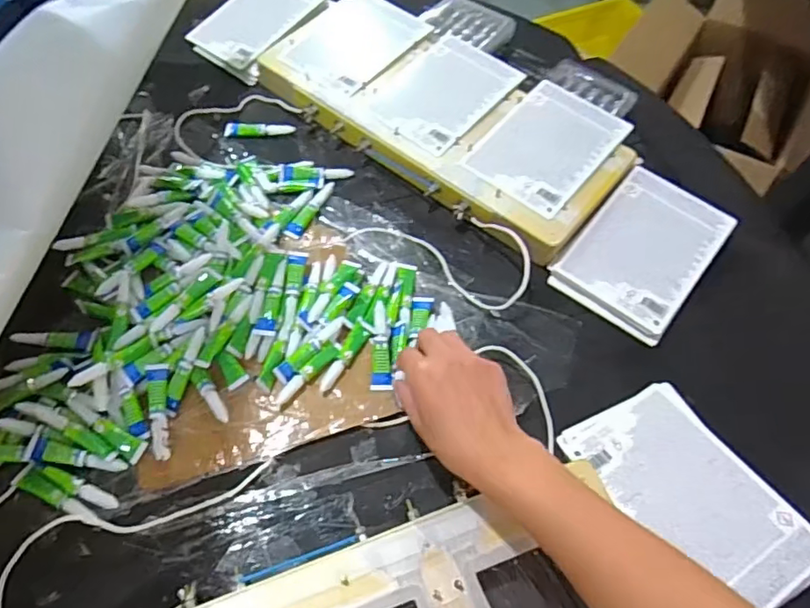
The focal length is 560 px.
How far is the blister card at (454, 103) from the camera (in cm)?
65.2
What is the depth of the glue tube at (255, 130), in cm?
67.0
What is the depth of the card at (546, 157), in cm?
60.9
